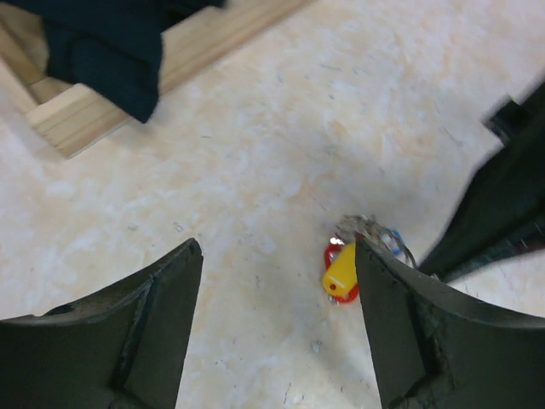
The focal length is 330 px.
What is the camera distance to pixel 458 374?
0.064m

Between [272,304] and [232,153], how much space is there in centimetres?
13.9

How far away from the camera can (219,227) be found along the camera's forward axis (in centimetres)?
28.1

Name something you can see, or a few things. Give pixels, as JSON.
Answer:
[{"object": "keyring", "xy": [375, 234]}]

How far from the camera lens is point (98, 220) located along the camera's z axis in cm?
28.0

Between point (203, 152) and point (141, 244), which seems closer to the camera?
point (141, 244)

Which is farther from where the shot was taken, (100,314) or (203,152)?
(203,152)

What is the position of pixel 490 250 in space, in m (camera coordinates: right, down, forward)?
(0.094, 0.020, 0.144)

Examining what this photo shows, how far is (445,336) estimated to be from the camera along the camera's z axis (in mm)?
68

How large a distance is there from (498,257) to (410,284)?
0.077 metres

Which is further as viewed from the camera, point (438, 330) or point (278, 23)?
point (278, 23)

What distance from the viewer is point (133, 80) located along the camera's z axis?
0.867 feet

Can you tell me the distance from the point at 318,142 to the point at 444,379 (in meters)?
0.264

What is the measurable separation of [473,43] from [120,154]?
396mm

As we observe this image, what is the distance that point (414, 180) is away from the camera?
30.3cm

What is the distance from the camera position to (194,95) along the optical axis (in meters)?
0.331

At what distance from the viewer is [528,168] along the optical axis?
4.86 inches

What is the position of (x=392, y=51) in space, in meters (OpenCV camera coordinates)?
(0.126, -0.168, 0.362)
